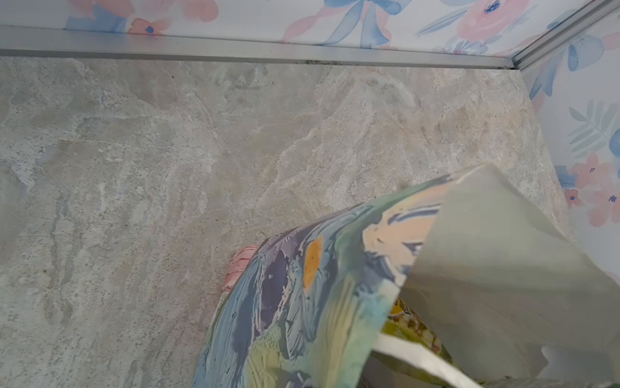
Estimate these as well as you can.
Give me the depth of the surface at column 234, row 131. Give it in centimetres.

36.5 centimetres

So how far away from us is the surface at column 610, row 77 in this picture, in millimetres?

622 millimetres

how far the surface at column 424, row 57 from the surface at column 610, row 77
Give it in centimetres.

39.5 centimetres

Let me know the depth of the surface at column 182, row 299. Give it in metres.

0.293 metres

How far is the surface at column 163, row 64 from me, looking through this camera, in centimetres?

35.1 centimetres

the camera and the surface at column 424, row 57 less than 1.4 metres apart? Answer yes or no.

yes

